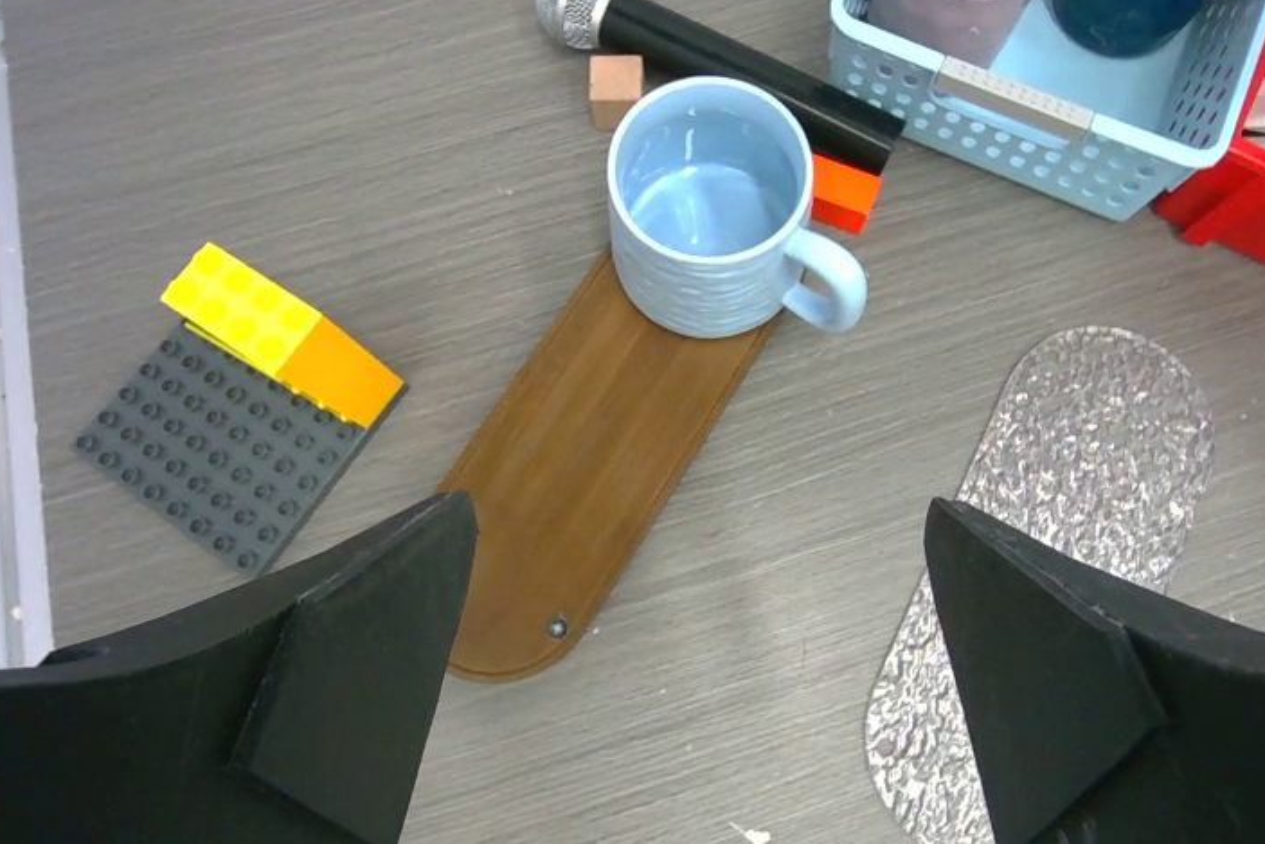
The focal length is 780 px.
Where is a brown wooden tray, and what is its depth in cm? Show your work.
Position in the image: (585, 443)
Opposite edges: (489, 416), (654, 519)
Span in the image = sqrt((654 - 489)^2 + (519 - 416)^2) = 195 px
Real span ≈ 10.0 cm
Distance from the camera = focal length * real span / span in the image = 780 * 10.0 / 195 = 40.0 cm
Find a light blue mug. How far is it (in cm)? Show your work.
Position in the image: (702, 281)
Opposite edges: (730, 79), (742, 331)
Span in the image = sqrt((742 - 730)^2 + (331 - 79)^2) = 252 px
Real span ≈ 11.7 cm
Distance from the camera = focal length * real span / span in the image = 780 * 11.7 / 252 = 36.2 cm
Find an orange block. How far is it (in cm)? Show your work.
Position in the image: (331, 371)
Opposite edges: (321, 403), (365, 348)
Span in the image = sqrt((365 - 321)^2 + (403 - 348)^2) = 70 px
Real span ≈ 3.2 cm
Distance from the camera = focal length * real span / span in the image = 780 * 3.2 / 70 = 35.7 cm
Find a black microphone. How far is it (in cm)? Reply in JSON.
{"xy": [596, 15], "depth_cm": 44.5}
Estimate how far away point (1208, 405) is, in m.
0.431
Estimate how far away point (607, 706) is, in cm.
38.9
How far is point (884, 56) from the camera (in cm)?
40.5
